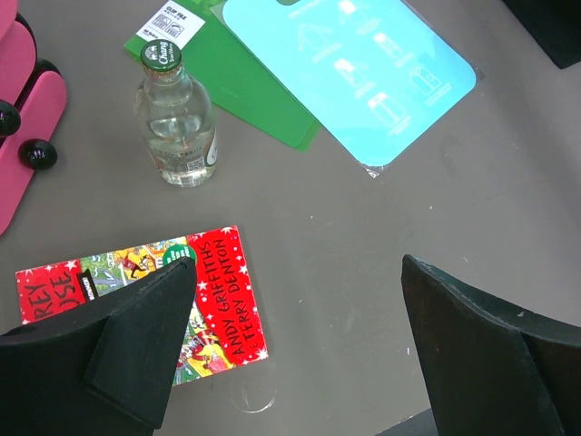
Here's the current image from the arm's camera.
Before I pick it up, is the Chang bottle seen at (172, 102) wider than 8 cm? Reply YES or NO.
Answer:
NO.
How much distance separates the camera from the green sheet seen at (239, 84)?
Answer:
43.5 cm.
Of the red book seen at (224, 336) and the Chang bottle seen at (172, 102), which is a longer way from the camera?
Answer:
The red book.
